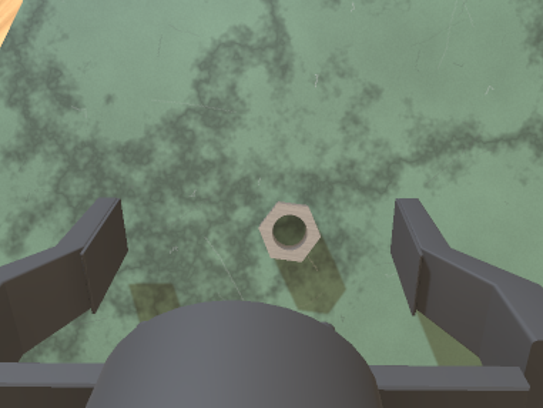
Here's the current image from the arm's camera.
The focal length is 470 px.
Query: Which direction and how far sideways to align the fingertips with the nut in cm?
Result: right 1.1 cm
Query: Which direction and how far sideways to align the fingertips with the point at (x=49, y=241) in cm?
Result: left 7.9 cm
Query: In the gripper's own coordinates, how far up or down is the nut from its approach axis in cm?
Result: down 0.9 cm
